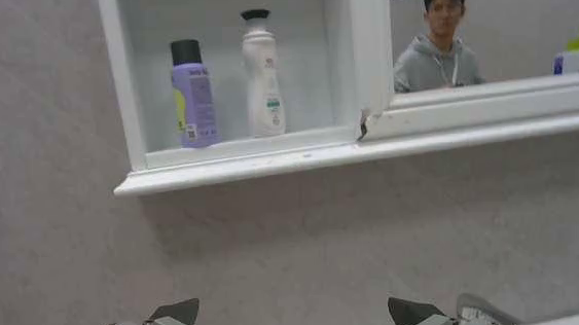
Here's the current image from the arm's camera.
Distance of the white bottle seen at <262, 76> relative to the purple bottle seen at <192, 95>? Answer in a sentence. It comes to 85 mm.
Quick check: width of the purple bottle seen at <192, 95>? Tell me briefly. roughly 41 mm
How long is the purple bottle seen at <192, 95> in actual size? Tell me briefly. Roughly 122 mm.
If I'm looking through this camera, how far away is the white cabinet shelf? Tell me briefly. Estimated at 483 mm.
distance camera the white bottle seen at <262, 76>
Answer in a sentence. Its depth is about 481 mm.
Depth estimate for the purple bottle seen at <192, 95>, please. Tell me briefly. Close to 467 mm.
